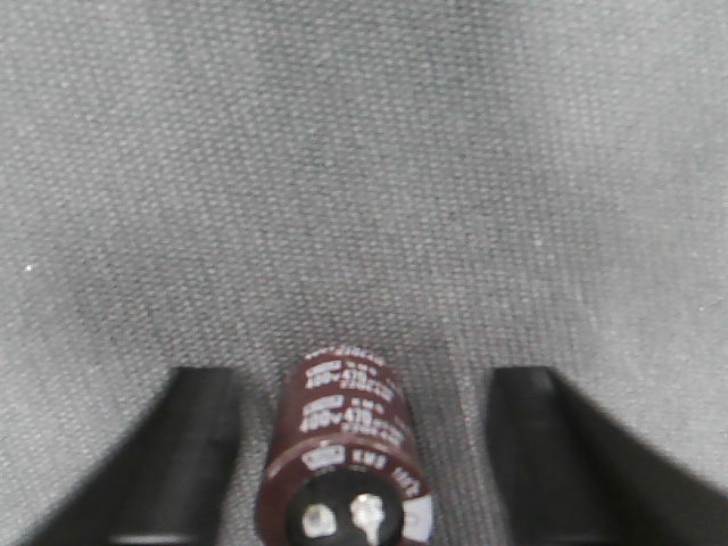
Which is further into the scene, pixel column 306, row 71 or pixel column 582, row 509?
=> pixel column 306, row 71
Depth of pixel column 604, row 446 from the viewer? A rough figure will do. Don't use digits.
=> three inches
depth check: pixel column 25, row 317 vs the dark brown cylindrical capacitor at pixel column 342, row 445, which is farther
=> pixel column 25, row 317
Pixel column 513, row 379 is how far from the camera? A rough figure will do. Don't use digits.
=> four inches
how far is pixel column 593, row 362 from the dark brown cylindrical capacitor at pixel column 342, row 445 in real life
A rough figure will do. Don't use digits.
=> three inches
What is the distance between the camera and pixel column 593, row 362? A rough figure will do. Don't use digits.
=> five inches
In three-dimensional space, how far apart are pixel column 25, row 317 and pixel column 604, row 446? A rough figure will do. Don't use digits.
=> five inches
